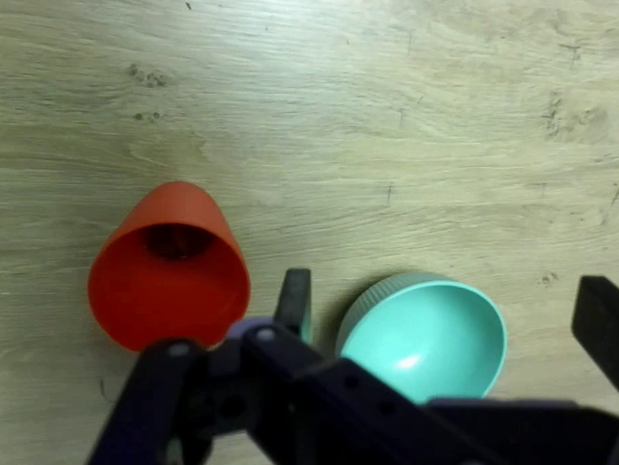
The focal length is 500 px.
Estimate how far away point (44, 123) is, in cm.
34.4
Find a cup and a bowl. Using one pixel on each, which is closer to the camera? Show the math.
Cup: pixel (175, 270), depth ~ 35.4 cm
Bowl: pixel (431, 338), depth ~ 48.4 cm
Compare the depths: 35.4 < 48.4
Answer: cup
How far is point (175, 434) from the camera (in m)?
0.09
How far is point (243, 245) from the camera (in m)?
0.41
